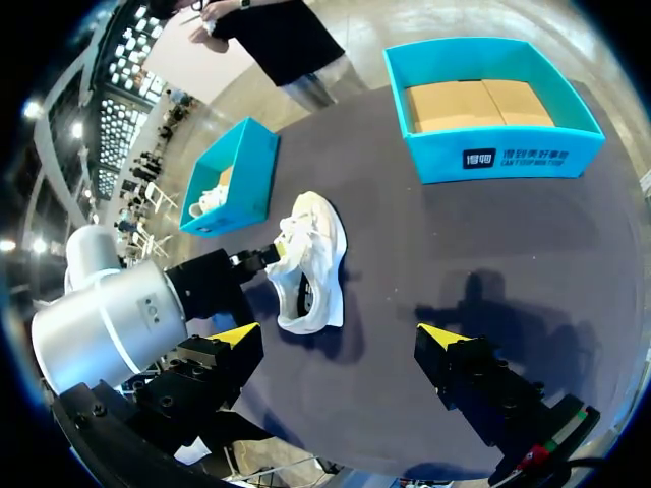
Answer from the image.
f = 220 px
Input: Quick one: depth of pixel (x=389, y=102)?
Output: Roughly 17.3 inches.
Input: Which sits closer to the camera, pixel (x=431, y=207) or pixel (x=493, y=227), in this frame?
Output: Pixel (x=493, y=227).
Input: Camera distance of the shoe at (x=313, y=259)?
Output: Roughly 14.1 inches.
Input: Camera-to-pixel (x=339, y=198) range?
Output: Roughly 18.0 inches.
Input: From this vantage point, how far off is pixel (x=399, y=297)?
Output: Roughly 14.1 inches.
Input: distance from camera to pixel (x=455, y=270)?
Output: Roughly 12.5 inches.
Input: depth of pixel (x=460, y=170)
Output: Roughly 11.9 inches.
